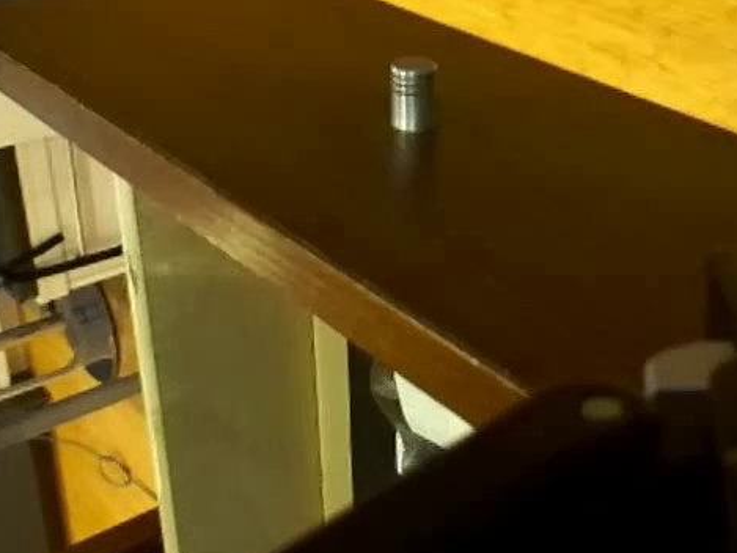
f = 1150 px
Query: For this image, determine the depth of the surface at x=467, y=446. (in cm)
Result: 11.5
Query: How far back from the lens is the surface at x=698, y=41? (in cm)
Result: 136.3
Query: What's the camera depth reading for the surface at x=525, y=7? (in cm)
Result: 161.4
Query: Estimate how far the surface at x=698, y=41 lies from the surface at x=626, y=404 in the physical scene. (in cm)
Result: 133.5
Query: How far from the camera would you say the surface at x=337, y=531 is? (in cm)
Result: 10.5
